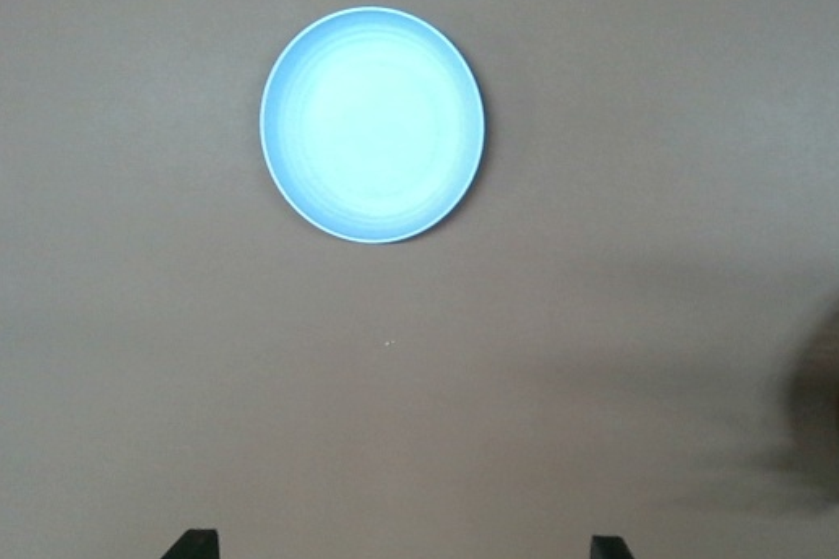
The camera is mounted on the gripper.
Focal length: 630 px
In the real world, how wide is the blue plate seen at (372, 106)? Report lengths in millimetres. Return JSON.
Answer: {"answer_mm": 200}
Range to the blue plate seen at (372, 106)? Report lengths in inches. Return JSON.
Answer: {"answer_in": 22.3}
